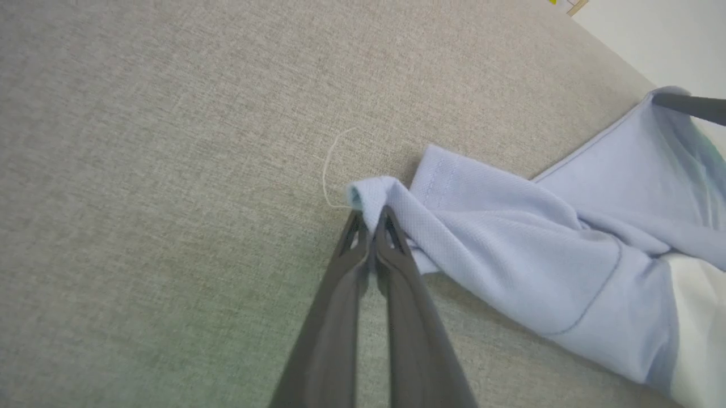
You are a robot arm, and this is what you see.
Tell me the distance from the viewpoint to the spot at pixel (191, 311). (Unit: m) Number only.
0.101

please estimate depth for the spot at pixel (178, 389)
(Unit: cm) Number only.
9.5

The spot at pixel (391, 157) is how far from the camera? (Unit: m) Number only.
0.143

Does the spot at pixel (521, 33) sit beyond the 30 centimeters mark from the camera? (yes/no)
No.

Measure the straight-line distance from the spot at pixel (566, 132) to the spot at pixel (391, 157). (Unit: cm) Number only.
14.8

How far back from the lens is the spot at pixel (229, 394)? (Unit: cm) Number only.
10.0

